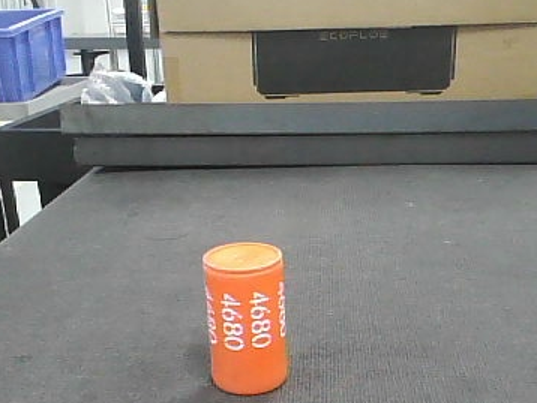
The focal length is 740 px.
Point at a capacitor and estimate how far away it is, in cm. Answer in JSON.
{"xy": [245, 319], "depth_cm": 41.1}
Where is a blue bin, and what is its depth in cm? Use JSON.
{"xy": [21, 63], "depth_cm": 153.7}
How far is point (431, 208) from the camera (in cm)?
74.7
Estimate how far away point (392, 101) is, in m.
0.88
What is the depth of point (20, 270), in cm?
64.2
